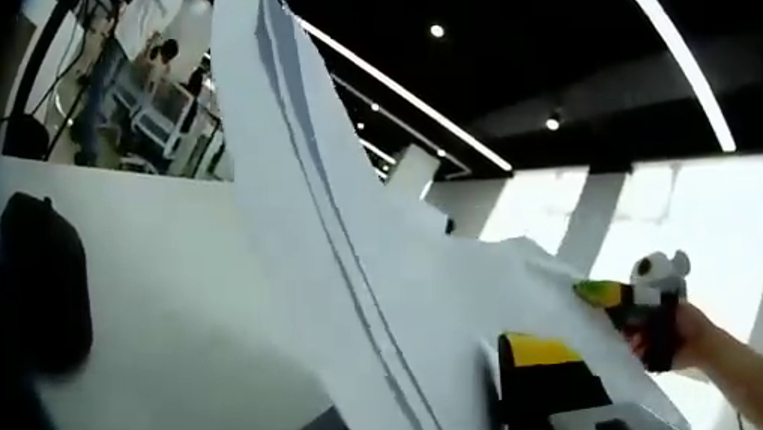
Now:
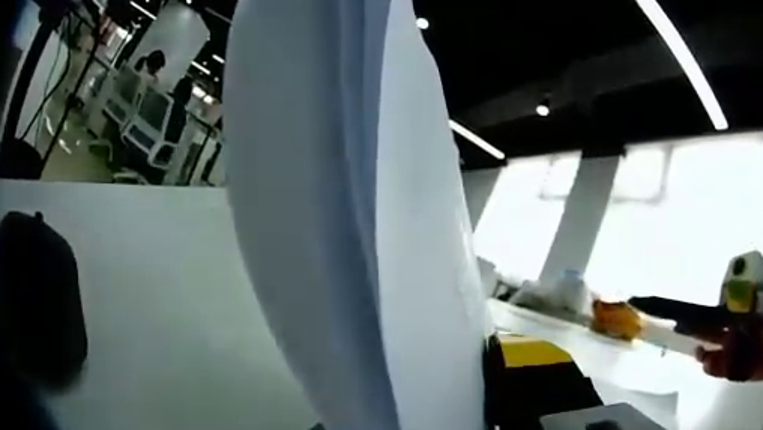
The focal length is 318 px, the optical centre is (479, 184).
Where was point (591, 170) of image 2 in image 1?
[597, 186]
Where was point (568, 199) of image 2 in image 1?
[573, 214]
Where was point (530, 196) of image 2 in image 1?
[536, 209]
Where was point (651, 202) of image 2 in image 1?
[656, 221]
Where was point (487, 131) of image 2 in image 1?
[495, 142]
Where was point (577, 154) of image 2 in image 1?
[584, 169]
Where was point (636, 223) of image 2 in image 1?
[641, 241]
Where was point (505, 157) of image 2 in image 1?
[512, 168]
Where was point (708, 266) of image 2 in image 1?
[705, 284]
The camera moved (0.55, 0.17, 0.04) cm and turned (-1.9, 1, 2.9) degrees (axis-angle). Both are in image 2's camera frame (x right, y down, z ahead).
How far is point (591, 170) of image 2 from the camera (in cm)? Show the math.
In image 1: (597, 186)
Lens distortion: small
Corrected for the turn = (597, 186) rotated by (1.9, -1, -2.9) degrees = (590, 170)
Parallax in x = 590 − 591 = -1 px, too small to triangulate
Depth by eye ≈ 362.2 cm
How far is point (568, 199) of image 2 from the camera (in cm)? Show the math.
In image 1: (573, 214)
Lens distortion: small
Corrected for the turn = (573, 214) rotated by (1.9, -1, -2.9) degrees = (568, 199)
Parallax in x = 568 − 568 = 0 px, too small to triangulate
Depth by eye ≈ 369.2 cm
